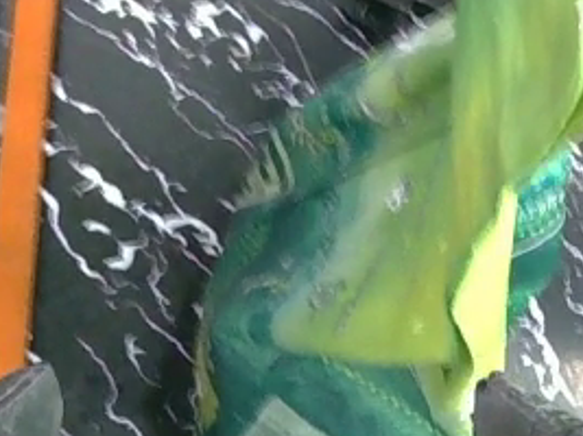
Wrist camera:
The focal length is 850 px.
Is the distance from the camera to pixel (557, 31) greater than the distance to pixel (204, 260)? (Y/N)
=> N
Is the distance from the camera to pixel (560, 9) greater than the distance to pixel (359, 212)? (Y/N)
=> N
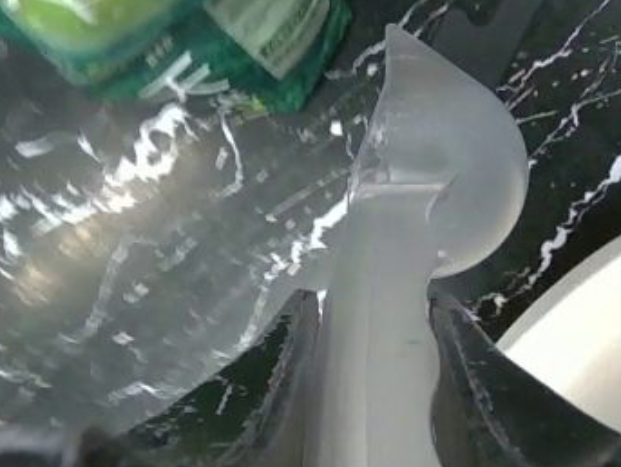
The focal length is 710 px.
Is the distance from the camera to pixel (201, 290) greater than the distance to pixel (601, 370)? (Y/N)
=> Y
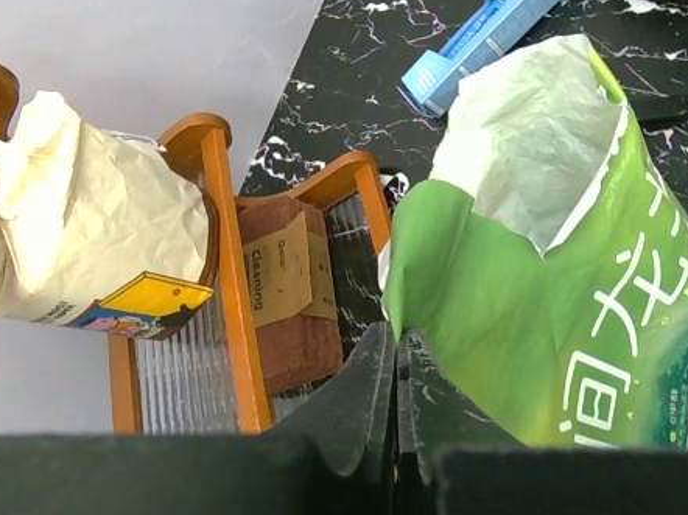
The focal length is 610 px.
Is the distance from the camera to pixel (103, 201) greater than the distance to pixel (147, 97)? (Y/N)
=> N
